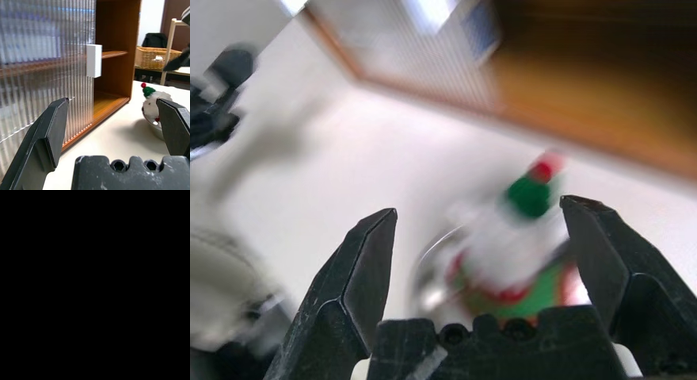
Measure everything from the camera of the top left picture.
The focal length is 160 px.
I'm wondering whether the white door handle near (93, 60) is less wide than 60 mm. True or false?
true
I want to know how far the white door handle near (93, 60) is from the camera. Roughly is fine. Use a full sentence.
The white door handle near (93, 60) sits 287 mm from the camera.
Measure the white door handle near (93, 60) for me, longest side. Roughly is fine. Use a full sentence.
The object referred to as the white door handle near (93, 60) is roughly 61 mm long.
